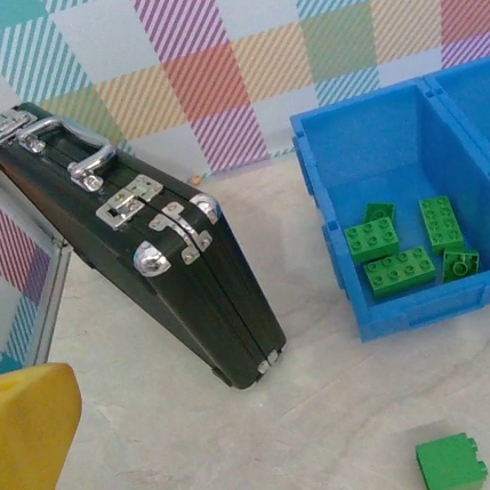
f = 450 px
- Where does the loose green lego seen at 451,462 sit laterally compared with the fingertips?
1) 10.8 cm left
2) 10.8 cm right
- 2)
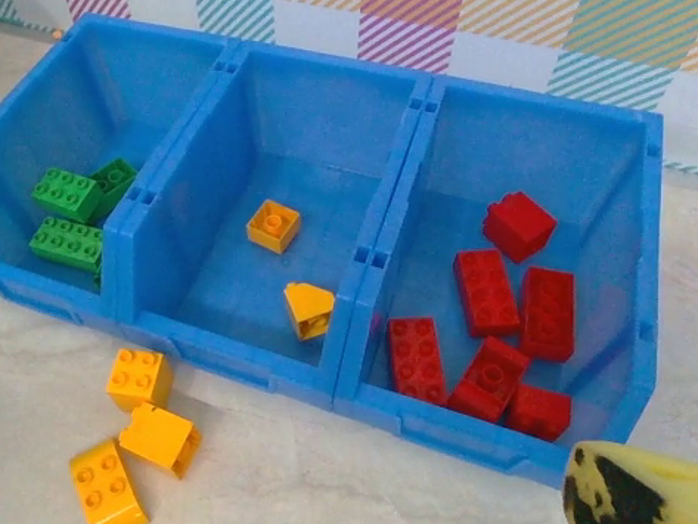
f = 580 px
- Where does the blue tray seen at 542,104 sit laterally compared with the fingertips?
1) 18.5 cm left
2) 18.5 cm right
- 2)
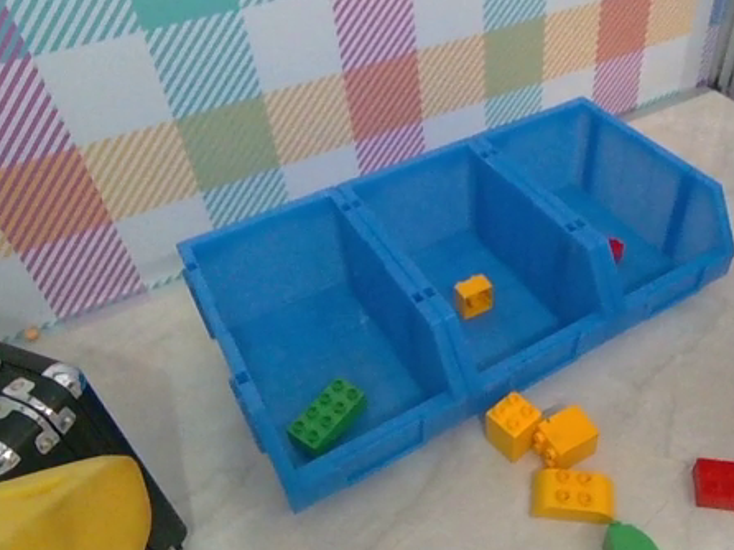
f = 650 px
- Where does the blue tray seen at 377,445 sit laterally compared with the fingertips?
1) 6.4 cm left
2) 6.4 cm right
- 1)
